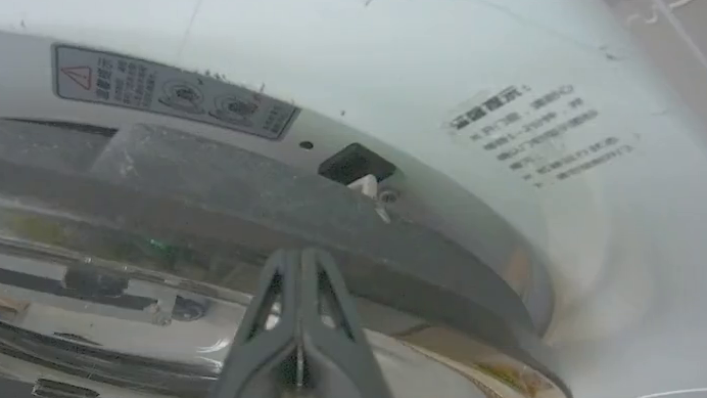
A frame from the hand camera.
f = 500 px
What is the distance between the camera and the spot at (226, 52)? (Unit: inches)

4.9 inches

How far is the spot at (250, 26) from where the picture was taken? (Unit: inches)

4.6 inches

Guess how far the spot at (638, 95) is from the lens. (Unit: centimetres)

13.2 centimetres

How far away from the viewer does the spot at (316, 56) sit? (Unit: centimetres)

12.5 centimetres

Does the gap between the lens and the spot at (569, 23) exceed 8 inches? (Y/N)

N

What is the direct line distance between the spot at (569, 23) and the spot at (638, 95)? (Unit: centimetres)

3.2 centimetres

